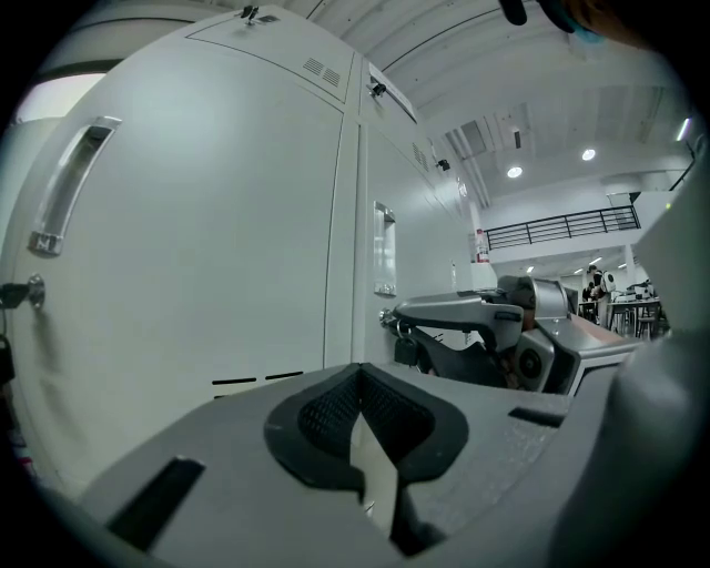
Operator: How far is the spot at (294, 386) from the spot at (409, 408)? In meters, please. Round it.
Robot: 0.05
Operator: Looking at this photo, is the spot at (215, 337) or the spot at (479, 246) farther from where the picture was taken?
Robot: spot at (479, 246)
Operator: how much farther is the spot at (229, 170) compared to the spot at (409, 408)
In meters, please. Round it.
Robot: 0.03
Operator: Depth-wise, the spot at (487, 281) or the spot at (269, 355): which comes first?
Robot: spot at (269, 355)
